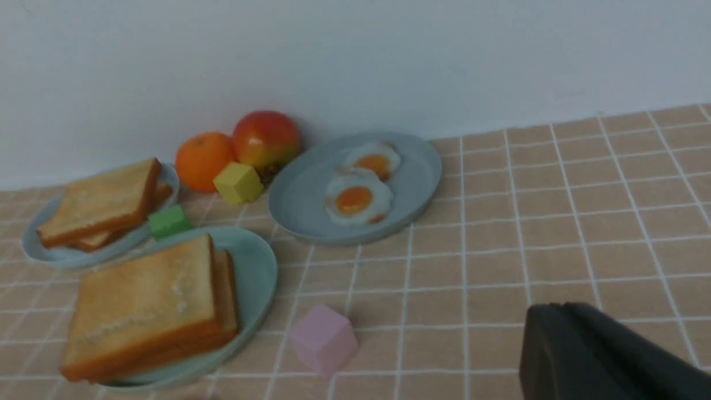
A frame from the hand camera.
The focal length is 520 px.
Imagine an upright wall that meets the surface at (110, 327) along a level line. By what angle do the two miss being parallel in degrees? 88
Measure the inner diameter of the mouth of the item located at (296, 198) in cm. 17.4
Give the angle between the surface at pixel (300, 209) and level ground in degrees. 5
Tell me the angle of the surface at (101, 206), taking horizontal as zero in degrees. 3
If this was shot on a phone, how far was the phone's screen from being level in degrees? 54
